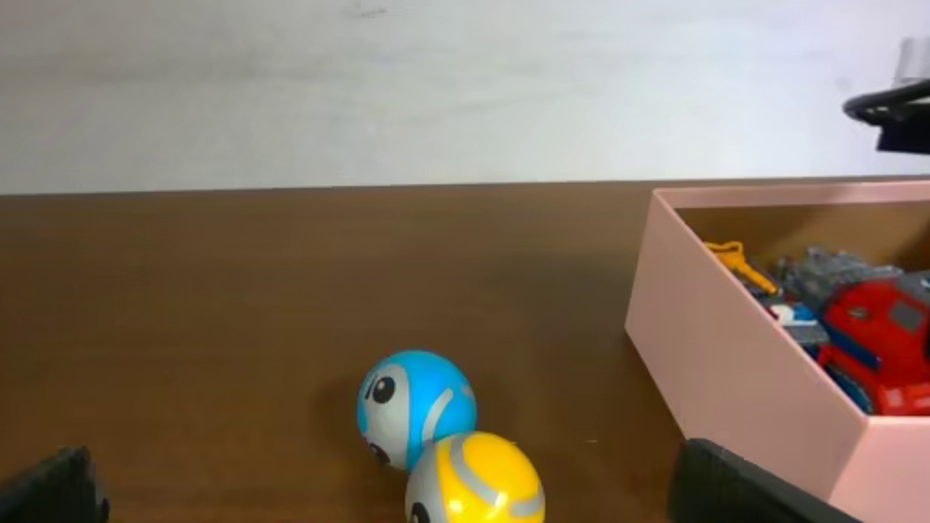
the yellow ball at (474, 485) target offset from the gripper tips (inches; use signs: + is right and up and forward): [1.3, -4.3, 4.0]
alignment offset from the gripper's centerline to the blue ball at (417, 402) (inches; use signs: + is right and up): [0.5, -4.2]
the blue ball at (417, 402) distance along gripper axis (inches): 5.9
